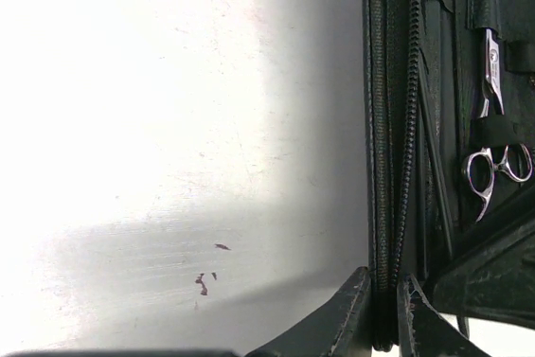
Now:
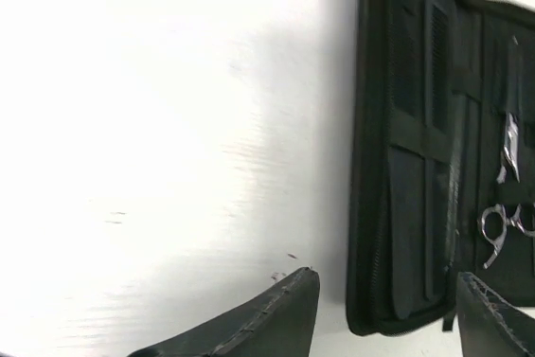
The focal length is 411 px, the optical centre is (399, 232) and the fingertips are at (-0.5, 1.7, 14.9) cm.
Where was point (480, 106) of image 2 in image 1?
[453, 19]
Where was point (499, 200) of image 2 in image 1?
[484, 143]
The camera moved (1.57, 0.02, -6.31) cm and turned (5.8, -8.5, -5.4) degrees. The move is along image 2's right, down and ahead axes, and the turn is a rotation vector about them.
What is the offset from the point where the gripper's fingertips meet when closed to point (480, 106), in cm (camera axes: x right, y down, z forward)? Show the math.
Same point in image 1: (453, 19)
Lens distortion: small
Without the rotation = (453, 19) rotated by (-5.8, 8.5, 5.4) degrees = (531, 72)
Disparity in x = 531 - 480 = 51 px
Pixels from centre = 531 - 399 = 132 px
Depth = (focal length * move right - pixels from centre * move ahead) / disparity = (411 * 1.57 - 132 * (-6.31)) / 51 = (645.27 - (-832.92)) / 51 = 1478.19 / 51 = 29.0 cm
Right of the camera = (x - centre x) * depth / focal length = (480 - 399) * 29.0 / 411 = 5.7 cm
Down from the camera = (y - centre y) * depth / focal length = (106 - 232) * 29.0 / 411 = -8.9 cm
From the fingertips = (right, down, depth) - fingertips = (5.7, -8.9, 29.0) - (-0.5, 1.7, 14.9) = (6.2, -10.6, 14.1) cm
Between the fingers? no
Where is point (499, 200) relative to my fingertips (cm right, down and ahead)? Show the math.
Same point in image 1: (484, 143)
Lens distortion: small
Without the rotation = (484, 143) rotated by (-5.8, 8.5, 5.4) degrees = (555, 194)
Disparity in x = 555 - 499 = 56 px
Pixels from centre = 555 - 399 = 156 px
Depth = (focal length * move right - pixels from centre * move ahead) / disparity = (411 * 1.57 - 156 * (-6.31)) / 56 = (645.27 - (-984.36)) / 56 = 1629.63 / 56 = 29.1 cm
Right of the camera = (x - centre x) * depth / focal length = (499 - 399) * 29.1 / 411 = 7.1 cm
Down from the camera = (y - centre y) * depth / focal length = (200 - 232) * 29.1 / 411 = -2.3 cm
From the fingertips = (right, down, depth) - fingertips = (7.1, -2.3, 29.1) - (-0.5, 1.7, 14.9) = (7.6, -4.0, 14.2) cm
Between the fingers? no
